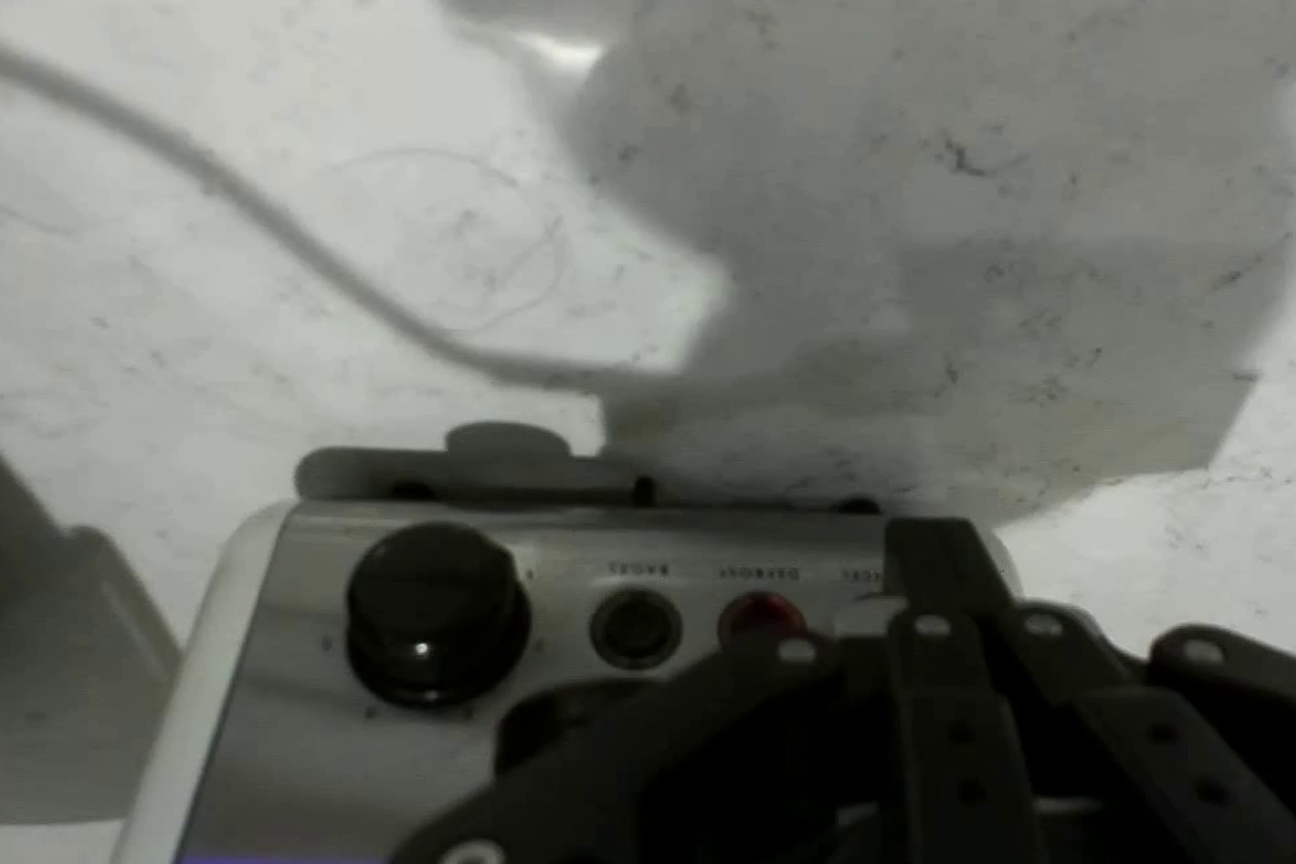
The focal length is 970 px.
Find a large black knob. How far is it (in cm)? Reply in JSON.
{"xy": [435, 599], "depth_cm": 15.6}
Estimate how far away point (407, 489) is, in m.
0.208
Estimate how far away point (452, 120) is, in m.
0.142
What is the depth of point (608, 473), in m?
0.208
